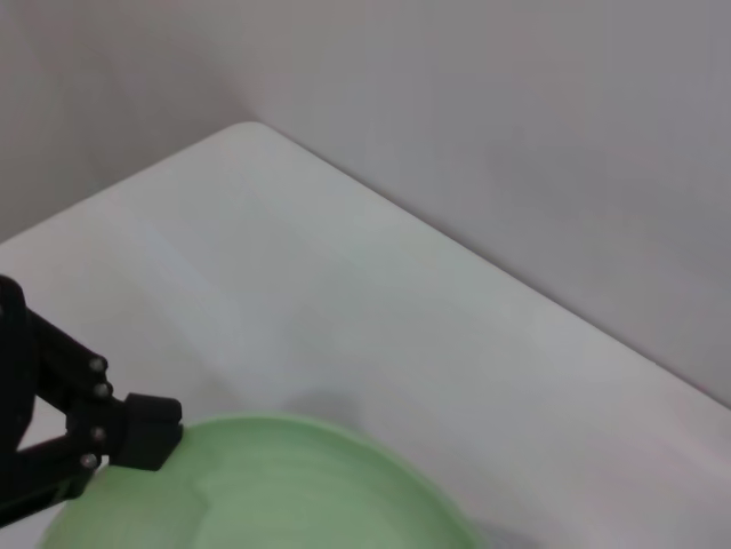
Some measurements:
depth of pixel <467, 386>
Reply in plain English. Answer: It's about 17.9 in away.
Tell me how far it is between pixel <488, 466> and pixel <131, 245>. Reply in plain English. Answer: Just about 14.5 in.
In this picture, how far from the camera is pixel <131, 245>? Reply in plain English. Answer: 23.9 in.
dist pixel <486, 313> to pixel <210, 300>? Reply in plain English. Answer: Close to 8.4 in.
Pixel <488, 466> and pixel <210, 300>: which is further from the camera? Reply in plain English. Answer: Pixel <210, 300>, it's more distant.
Where along the depth axis is pixel <635, 47>, counting from the camera? Reply in plain English. Answer: 12.8 in or so.
